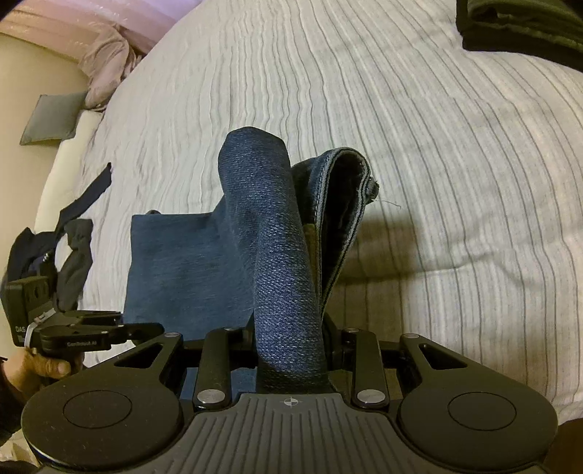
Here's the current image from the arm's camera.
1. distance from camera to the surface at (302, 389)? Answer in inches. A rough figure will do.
3 in
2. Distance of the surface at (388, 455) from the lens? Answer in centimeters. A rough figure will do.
4 cm
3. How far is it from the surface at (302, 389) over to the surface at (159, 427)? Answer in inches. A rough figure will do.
2 in
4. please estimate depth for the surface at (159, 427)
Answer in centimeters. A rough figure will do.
4 cm
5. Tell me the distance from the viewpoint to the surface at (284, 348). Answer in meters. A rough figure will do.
0.09 m
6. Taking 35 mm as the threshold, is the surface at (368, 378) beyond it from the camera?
Yes
